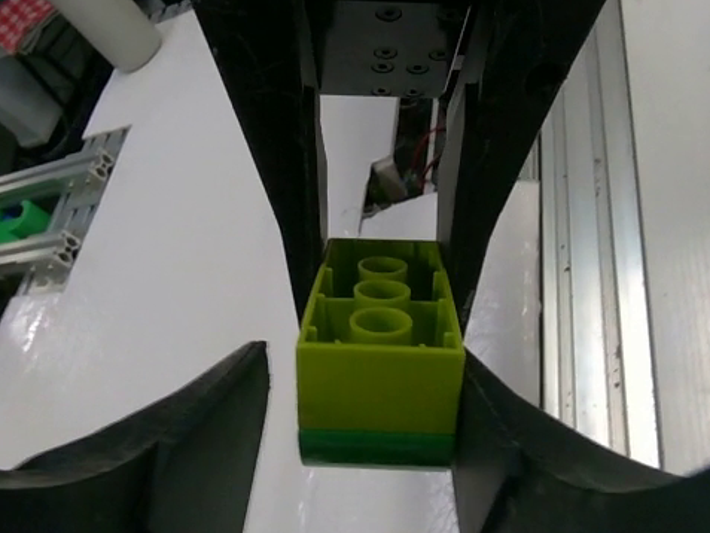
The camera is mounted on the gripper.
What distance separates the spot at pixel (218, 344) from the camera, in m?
Relative to the camera, the spot at pixel (218, 344) sits at a depth of 0.501 meters.
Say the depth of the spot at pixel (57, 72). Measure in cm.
Seen from the camera, the spot at pixel (57, 72) lies at a depth of 257.2 centimeters.
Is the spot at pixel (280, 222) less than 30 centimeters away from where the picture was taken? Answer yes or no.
Yes.
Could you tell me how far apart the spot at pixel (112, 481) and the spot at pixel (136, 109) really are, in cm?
distance from the spot at pixel (112, 481) to the spot at pixel (136, 109) is roughly 78.8 centimeters
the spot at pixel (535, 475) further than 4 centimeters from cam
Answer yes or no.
Yes.
